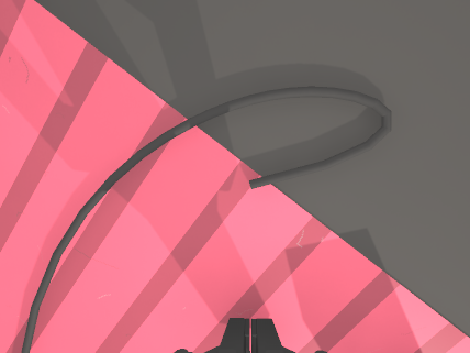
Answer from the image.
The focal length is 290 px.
Measured from the fingertips, the surface at [40, 352] is 106 mm away.
The move that takes the tool tip to the surface at [44, 350], in its own frame, is 101 mm left, 18 mm down and 13 mm forward.
